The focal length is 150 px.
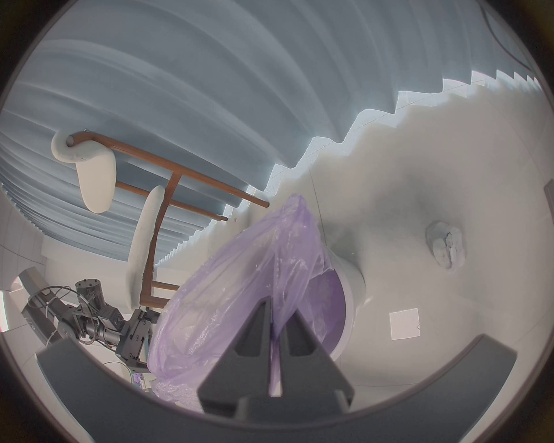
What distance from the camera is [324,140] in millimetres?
541

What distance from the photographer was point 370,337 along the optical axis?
27.6 centimetres

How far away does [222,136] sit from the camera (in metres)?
0.467

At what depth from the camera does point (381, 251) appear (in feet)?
1.078

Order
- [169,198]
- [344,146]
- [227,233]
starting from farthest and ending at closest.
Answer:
[227,233] → [344,146] → [169,198]

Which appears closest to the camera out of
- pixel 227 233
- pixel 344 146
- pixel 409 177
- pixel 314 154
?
pixel 409 177

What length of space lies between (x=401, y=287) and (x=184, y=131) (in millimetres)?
744

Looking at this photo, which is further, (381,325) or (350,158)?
(350,158)

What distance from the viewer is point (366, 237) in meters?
0.364

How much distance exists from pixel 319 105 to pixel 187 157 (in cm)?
44.4

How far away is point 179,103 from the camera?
0.336m

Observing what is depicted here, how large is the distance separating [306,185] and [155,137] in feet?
1.778

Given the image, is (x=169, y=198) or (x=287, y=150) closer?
(x=169, y=198)

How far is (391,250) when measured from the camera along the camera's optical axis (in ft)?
1.025

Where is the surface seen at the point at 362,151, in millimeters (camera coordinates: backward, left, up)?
(-424, -288, 237)

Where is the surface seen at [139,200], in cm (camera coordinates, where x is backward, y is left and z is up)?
(-62.6, 73.8, 12.3)

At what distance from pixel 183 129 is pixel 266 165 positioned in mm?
352

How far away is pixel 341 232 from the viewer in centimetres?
41.6

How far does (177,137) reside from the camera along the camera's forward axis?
0.375 m

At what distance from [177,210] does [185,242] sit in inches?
26.19

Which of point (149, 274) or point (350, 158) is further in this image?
point (350, 158)

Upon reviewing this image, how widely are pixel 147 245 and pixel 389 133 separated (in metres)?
0.755

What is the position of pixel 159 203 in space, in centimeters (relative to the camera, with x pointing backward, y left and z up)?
(-33.3, 30.9, 5.3)
